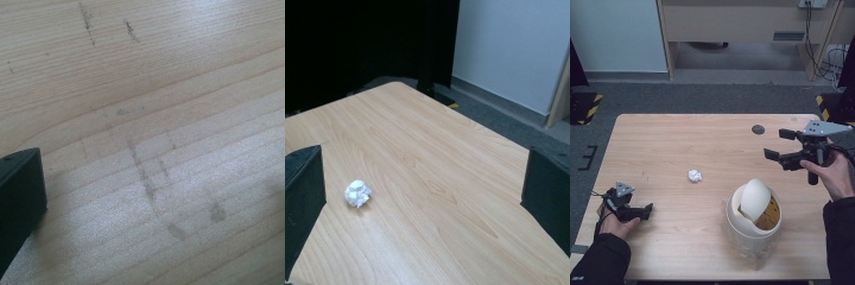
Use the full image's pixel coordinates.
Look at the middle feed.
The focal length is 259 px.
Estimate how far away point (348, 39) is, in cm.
168.3
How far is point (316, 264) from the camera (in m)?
0.315
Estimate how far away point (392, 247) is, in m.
0.327
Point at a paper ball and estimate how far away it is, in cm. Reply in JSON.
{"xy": [356, 194], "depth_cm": 37.0}
